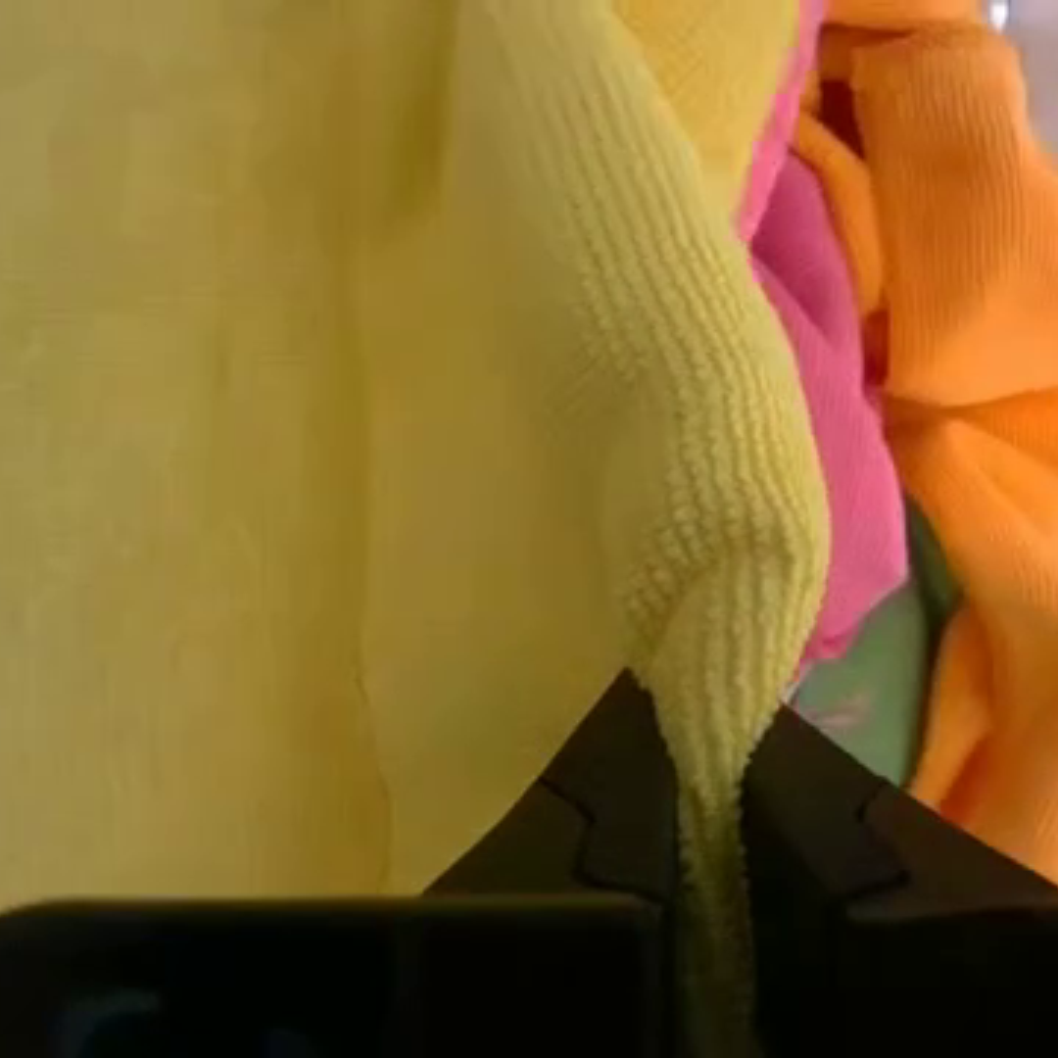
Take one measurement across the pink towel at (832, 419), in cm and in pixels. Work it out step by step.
True size ≈ 10.6 cm
Opposite edges: (801, 164), (858, 625)
Size in the image = √((858 - 801)² + (625 - 164)²) = 465 px
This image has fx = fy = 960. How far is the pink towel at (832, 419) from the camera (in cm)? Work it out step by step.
Depth = focal length · true size / size in the image = 960 · 10.6 / 465 = 21.9 cm
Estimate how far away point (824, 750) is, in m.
0.081
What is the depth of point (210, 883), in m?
0.143
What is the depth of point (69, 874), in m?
0.131
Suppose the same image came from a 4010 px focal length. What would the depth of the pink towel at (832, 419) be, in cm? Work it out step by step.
Depth = focal length · true size / size in the image = 4010 · 10.6 / 465 = 91.4 cm
